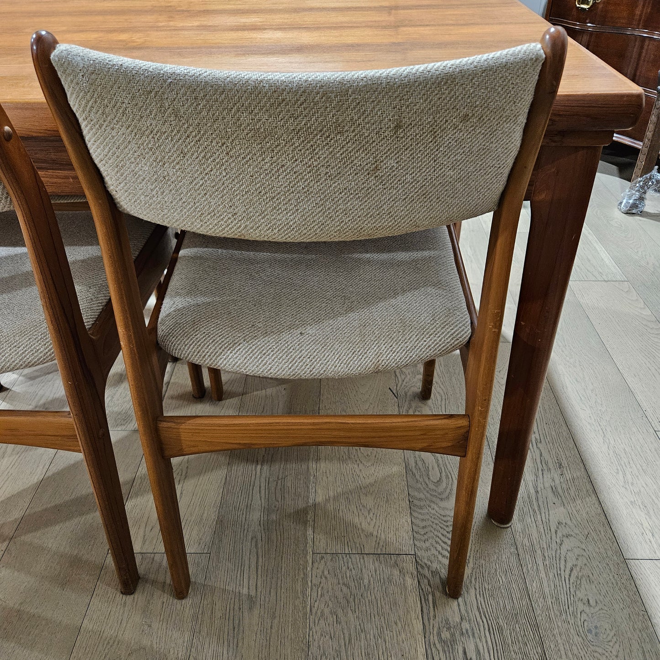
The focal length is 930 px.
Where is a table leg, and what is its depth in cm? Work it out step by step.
Location: (538, 309)
Edge pixels: (496, 523), (570, 148)
Size in pixels = √((570 - 496)² + (523 - 148)²) = 382 px
Real size ≈ 47.7 cm
Distance from the camera = focal length × real size / size in pixels = 930 × 47.7 / 382 = 116.1 cm
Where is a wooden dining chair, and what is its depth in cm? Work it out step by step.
Location: (305, 237)
Edge pixels: (87, 194), (507, 273)
Size in pixels = √((507 - 87)² + (273 - 194)²) = 427 px
Real size ≈ 44.1 cm
Distance from the camera = focal length × real size / size in pixels = 930 × 44.1 / 427 = 96.0 cm
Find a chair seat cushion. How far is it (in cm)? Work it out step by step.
Location: (314, 303)
Edge pixels: (164, 308), (465, 301)
Size in pixels = √((465 - 164)² + (308 - 301)²) = 301 px
Real size ≈ 37.5 cm
Distance from the camera = focal length × real size / size in pixels = 930 × 37.5 / 301 = 115.9 cm
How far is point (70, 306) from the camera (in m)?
1.092
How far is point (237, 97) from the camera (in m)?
0.855
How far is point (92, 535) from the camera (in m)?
1.379
